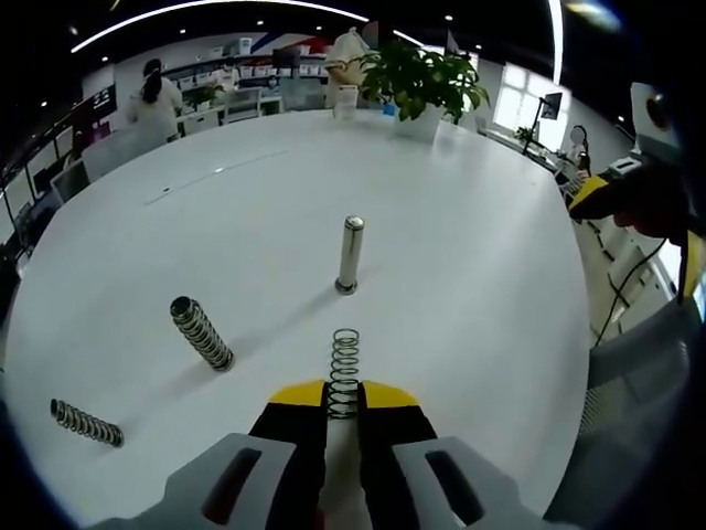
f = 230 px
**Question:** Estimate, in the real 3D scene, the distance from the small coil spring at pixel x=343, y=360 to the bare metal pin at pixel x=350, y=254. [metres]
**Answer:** 0.066 m.

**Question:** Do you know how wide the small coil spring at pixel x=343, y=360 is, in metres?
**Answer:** 0.016 m.

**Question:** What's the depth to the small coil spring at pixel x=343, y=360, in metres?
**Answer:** 0.134 m.

